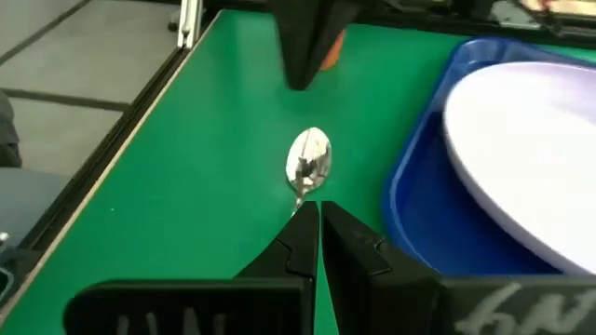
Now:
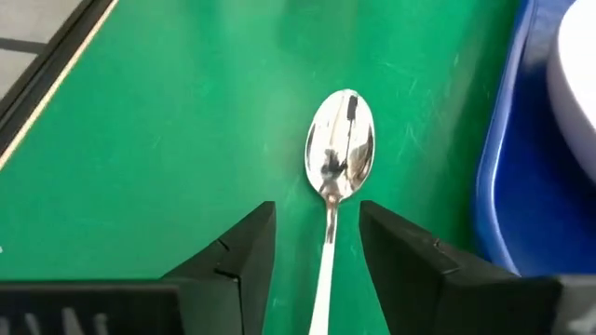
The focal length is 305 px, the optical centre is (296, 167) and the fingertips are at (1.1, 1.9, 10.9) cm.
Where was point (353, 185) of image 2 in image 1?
[315, 181]
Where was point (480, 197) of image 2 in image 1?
[388, 200]
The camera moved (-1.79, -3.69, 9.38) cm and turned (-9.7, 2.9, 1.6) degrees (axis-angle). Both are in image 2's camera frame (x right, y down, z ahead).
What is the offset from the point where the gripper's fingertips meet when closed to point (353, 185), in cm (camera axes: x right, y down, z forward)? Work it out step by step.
Match in image 1: (315, 181)
Lens distortion: small
With the camera's turn undone = (315, 181) rotated by (9.7, -2.9, -1.6) degrees = (299, 129)
Disparity in y = 129 - 185 = -56 px
Pixels from centre = 129 - 167 = -38 px
Depth = (focal length * move down - pixels from centre * move ahead) / disparity = (305 * (-3.69) - (-38) * 9.38) / (-56) = (-1125.45 - (-356.44)) / (-56) = -769.01 / (-56) = 13.7 cm
Right of the camera = (x - centre x) * depth / focal length = (353 - 296) * 13.7 / 305 = 2.6 cm
Down from the camera = (y - centre y) * depth / focal length = (185 - 167) * 13.7 / 305 = 0.8 cm
Offset = (right, down, depth) - fingertips = (2.6, 0.8, 13.7) - (1.1, 1.9, 10.9) = (1.5, -1.1, 2.8) cm
Between the fingers? no
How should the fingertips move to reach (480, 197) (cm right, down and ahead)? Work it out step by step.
Match in image 1: (388, 200)
Lens distortion: small
With the camera's turn undone = (388, 200) rotated by (9.7, -2.9, -1.6) degrees = (371, 146)
Disparity in x = 371 - 480 = -109 px
Pixels from centre = 371 - 296 = 75 px
Depth = (focal length * move right - pixels from centre * move ahead) / disparity = (305 * (-1.79) - 75 * 9.38) / (-109) = (-545.95 - 703.5) / (-109) = -1249.45 / (-109) = 11.5 cm
Right of the camera = (x - centre x) * depth / focal length = (480 - 296) * 11.5 / 305 = 6.9 cm
Down from the camera = (y - centre y) * depth / focal length = (197 - 167) * 11.5 / 305 = 1.1 cm
Offset = (right, down, depth) - fingertips = (6.9, 1.1, 11.5) - (1.1, 1.9, 10.9) = (5.8, -0.8, 0.6) cm
Between the fingers? no
